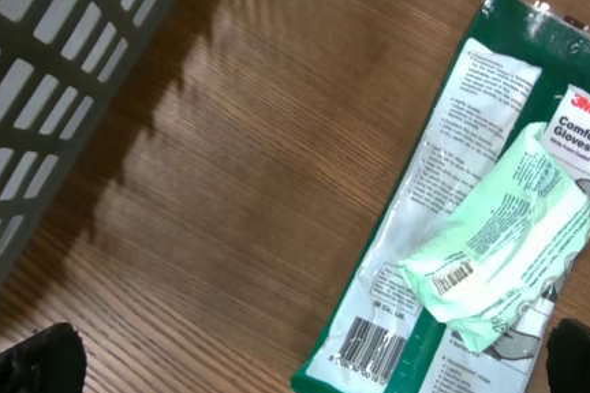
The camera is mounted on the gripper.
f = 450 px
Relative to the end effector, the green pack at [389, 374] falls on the right.
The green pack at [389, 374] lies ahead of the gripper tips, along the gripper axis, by 4.8 inches.
